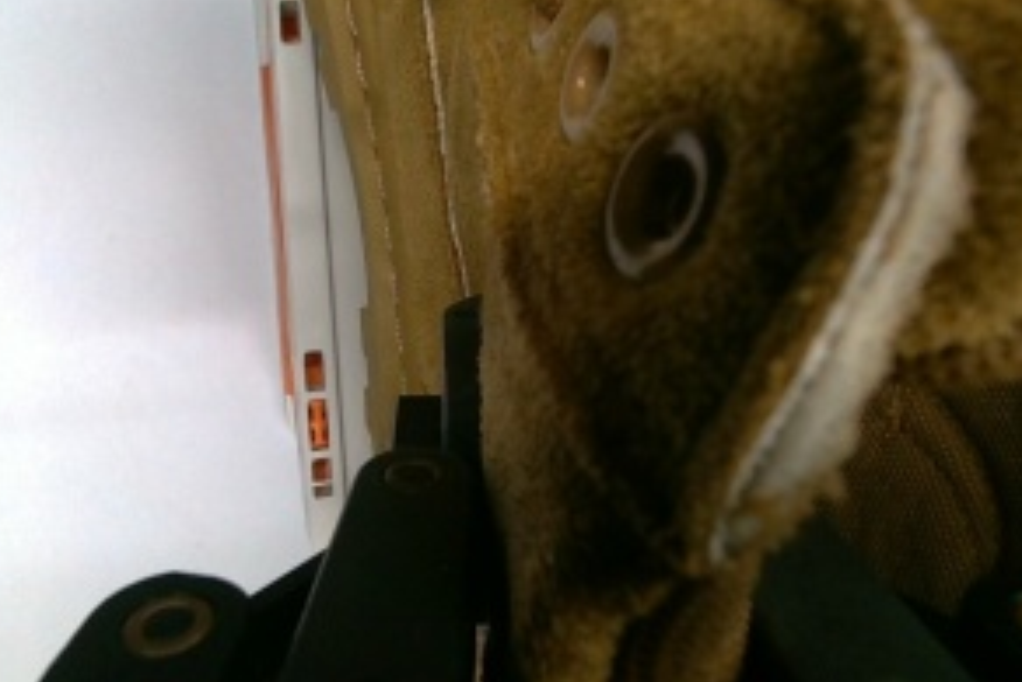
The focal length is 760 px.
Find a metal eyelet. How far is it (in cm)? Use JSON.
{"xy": [670, 176], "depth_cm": 5.6}
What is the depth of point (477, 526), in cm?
7.6
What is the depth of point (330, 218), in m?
0.179
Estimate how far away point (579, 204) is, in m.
0.065
